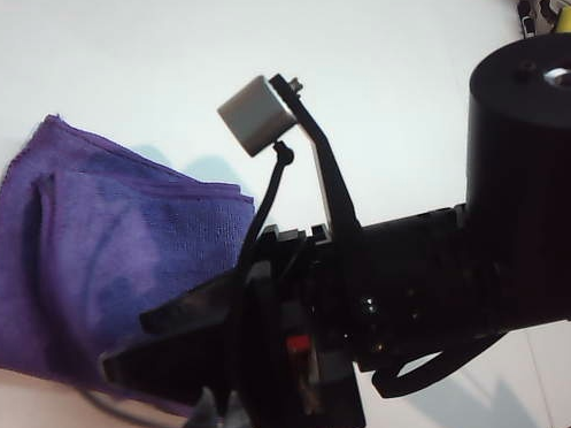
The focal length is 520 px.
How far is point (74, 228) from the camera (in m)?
0.281
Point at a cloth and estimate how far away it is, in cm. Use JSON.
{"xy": [103, 232], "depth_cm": 29.7}
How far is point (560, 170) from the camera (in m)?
0.159
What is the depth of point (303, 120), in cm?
21.0
